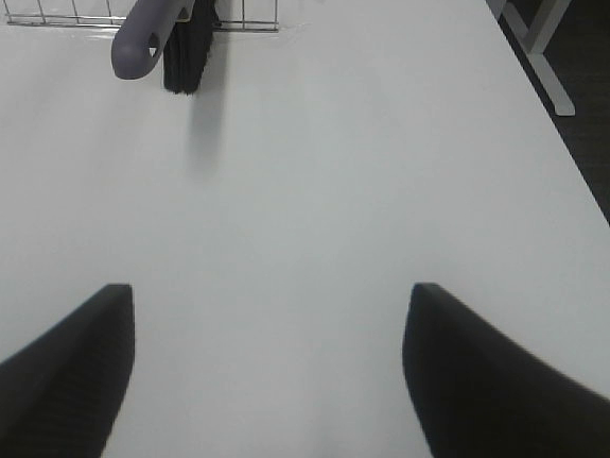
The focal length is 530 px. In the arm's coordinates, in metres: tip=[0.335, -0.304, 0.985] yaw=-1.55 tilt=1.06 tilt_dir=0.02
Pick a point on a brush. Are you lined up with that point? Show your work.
Brush: pixel (170, 23)
Going straight down, the gripper lands: below the image
Offset right in the image: about -0.068 m
Offset up in the image: about 0.290 m
Image right, in the arm's axes = (cos(yaw), sin(yaw)) = (cos(-1.55), sin(-1.55)) = (0.021, -1.000)
Image up, in the arm's axes = (-sin(yaw), cos(yaw)) = (1.000, 0.021)
Move = offset right * image right + offset up * image up = -0.068 * (0.021, -1.000) + 0.290 * (1.000, 0.021) = (0.289, 0.074) m
New position = tip + move = (0.335, -0.304) + (0.289, 0.074) = (0.624, -0.230) m
Length of the move = sqrt(0.289^2 + 0.074^2) = 0.298 m
Lined up (within 0.02 m)? 0.298 >= 0.02, so no
